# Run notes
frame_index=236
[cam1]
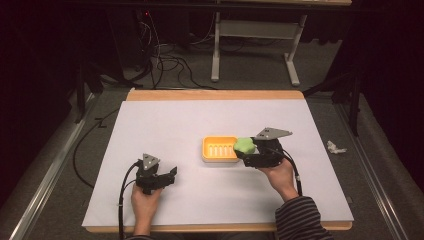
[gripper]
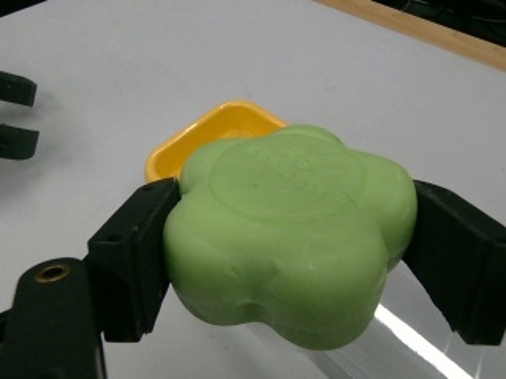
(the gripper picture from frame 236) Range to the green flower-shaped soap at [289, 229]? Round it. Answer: 6 cm
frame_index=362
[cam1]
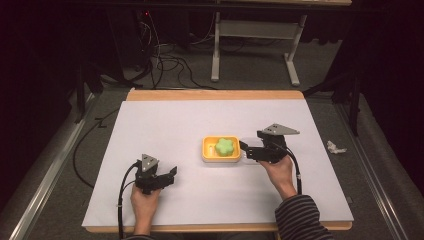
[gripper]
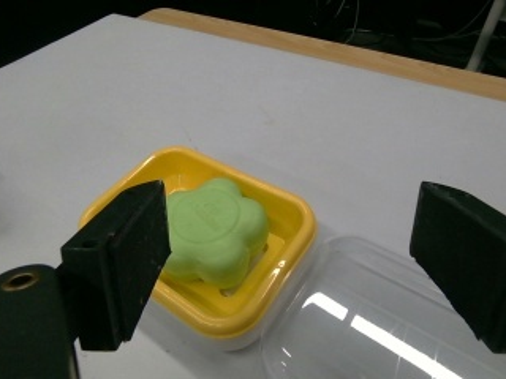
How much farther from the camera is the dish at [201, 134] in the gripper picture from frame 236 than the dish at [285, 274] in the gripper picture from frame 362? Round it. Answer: 6 cm
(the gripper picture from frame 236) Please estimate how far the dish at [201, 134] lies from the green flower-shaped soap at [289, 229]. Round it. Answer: 19 cm
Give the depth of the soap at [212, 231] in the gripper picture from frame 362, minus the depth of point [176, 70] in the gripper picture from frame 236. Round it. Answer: -15 cm
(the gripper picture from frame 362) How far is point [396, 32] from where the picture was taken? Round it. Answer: 156 cm
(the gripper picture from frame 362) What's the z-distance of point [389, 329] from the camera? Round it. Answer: 18 cm
